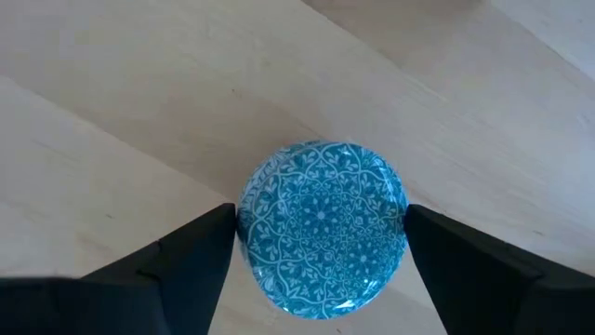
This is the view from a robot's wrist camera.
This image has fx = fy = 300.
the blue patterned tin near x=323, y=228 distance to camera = 3.8 in
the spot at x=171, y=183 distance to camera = 5.3 in
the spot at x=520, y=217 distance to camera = 5.9 in
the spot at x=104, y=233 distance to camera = 5.3 in
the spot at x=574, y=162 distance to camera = 5.8 in
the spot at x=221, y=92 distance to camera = 5.2 in
